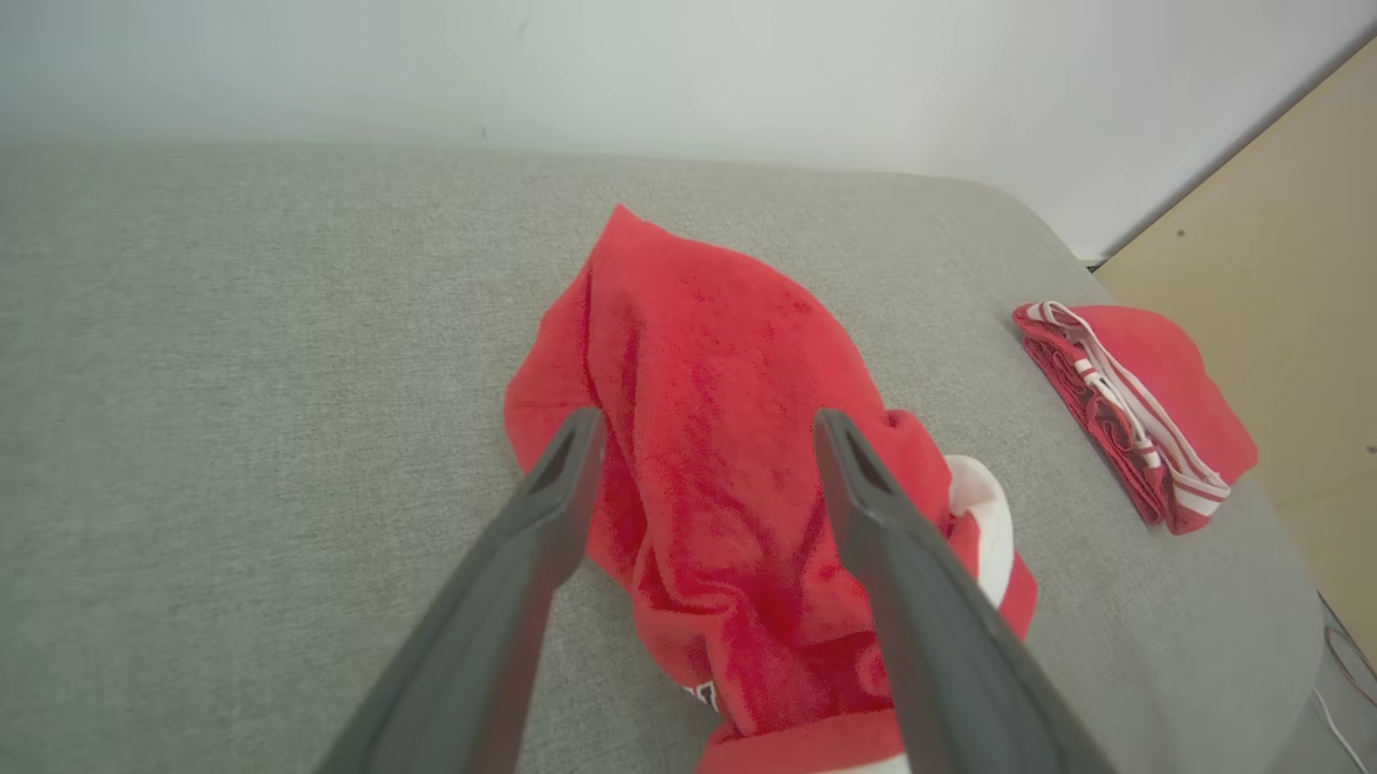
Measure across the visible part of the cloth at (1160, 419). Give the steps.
Physical size ≈ 15.3 cm
Edge pixels: (1082, 307), (1219, 505)
Size in the image = √((1219 - 1082)² + (505 - 307)²) = 241 px
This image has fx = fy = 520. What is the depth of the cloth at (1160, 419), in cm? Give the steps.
Depth = focal length · physical size / size in the image = 520 · 15.3 / 241 = 33.0 cm
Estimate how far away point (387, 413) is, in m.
0.191
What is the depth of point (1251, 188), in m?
0.886
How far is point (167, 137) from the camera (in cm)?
35.9
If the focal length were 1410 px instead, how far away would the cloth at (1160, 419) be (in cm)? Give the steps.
Depth = focal length · physical size / size in the image = 1410 · 15.3 / 241 = 89.5 cm
